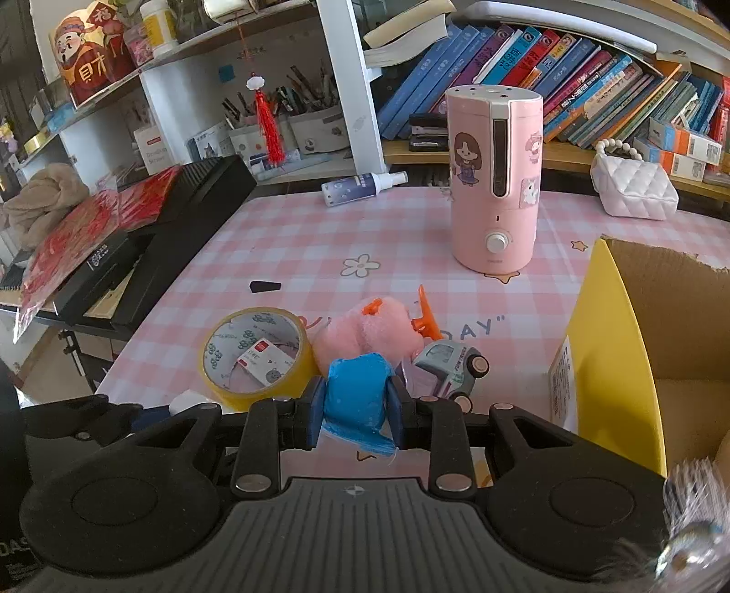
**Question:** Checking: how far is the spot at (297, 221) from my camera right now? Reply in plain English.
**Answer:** That's 44.7 cm.

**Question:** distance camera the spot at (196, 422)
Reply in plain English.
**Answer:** Estimated at 7.8 cm.

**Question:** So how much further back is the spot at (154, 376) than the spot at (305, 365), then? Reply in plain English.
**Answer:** That's about 6.4 cm.

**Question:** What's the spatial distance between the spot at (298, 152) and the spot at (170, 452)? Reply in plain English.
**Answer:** Just about 63.5 cm.

